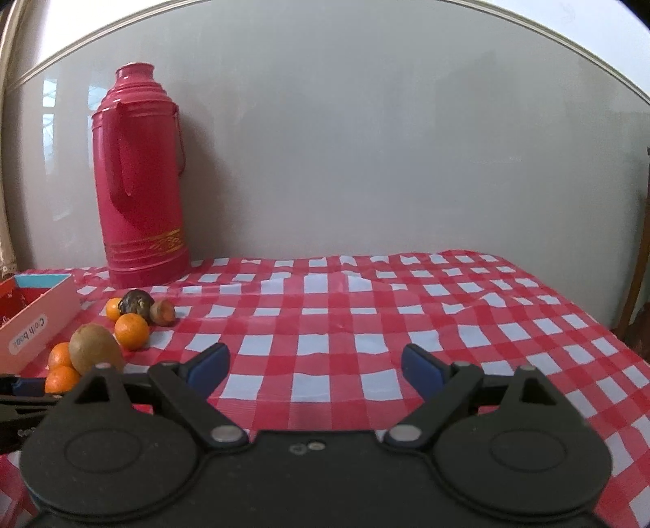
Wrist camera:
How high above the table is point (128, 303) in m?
0.032
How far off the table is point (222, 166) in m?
0.166
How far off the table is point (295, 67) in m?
0.342
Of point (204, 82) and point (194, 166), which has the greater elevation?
point (204, 82)
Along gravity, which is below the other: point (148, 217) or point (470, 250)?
point (470, 250)
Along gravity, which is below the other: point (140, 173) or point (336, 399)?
point (336, 399)
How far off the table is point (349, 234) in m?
0.031
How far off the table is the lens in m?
0.170
